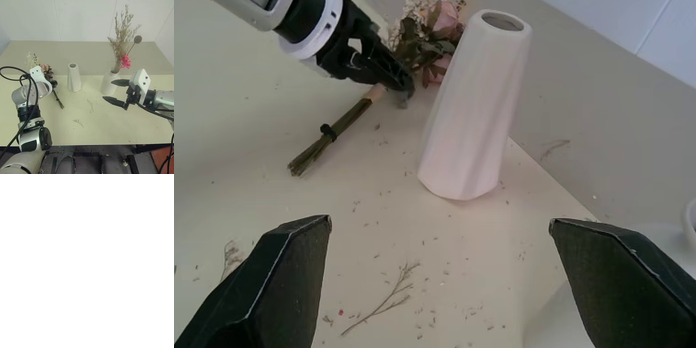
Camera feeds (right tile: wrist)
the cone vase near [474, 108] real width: 57 millimeters
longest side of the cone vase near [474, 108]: 144 millimeters
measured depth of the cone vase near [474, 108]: 255 millimeters
